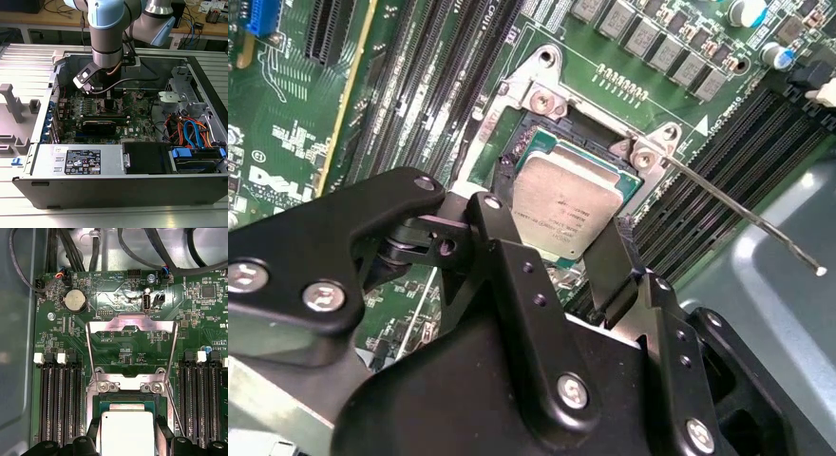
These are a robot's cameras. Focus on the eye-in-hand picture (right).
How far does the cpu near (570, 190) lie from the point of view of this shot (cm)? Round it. 14 cm
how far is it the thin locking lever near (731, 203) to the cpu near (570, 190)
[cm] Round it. 6 cm
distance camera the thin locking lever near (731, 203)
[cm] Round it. 11 cm
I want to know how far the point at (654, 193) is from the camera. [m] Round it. 0.16 m
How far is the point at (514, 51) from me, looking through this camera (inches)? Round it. 5 in
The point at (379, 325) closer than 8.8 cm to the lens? No
